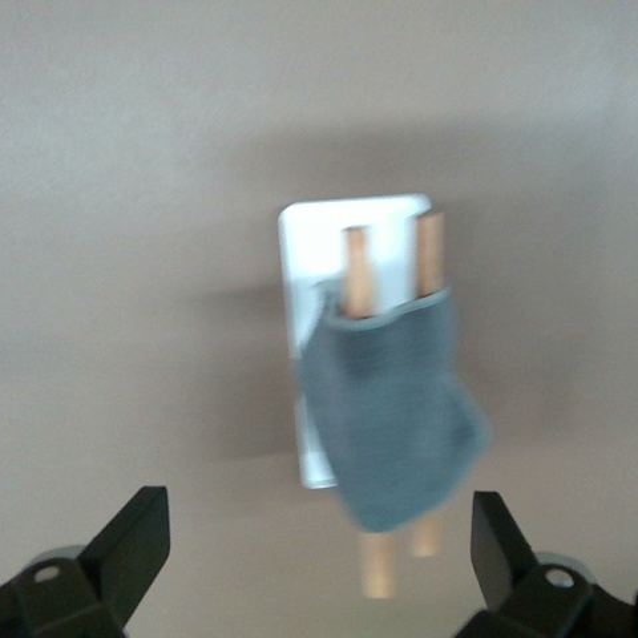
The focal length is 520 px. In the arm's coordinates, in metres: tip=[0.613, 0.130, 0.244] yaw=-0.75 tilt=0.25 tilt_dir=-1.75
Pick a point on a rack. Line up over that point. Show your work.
Rack: at (305, 245)
Where the gripper would land: (297, 315)
Gap right in the picture ~ 0.008 m
Gap up in the picture ~ 0.054 m
Picture right, in the arm's axes = (cos(yaw), sin(yaw)) = (cos(-0.75), sin(-0.75)) = (0.732, -0.682)
Picture up, in the arm's axes = (-sin(yaw), cos(yaw)) = (0.682, 0.732)
Move = gap right * picture right + gap up * picture up = 0.008 * (0.732, -0.682) + 0.054 * (0.682, 0.732) = (0.043, 0.034) m
Goal = tip + move = (0.613, 0.130) + (0.043, 0.034) = (0.656, 0.164) m
Length of the move = sqrt(0.043**2 + 0.034**2) = 0.055 m
Lined up before moving (within 0.02 m)? 0.055 >= 0.02, so no
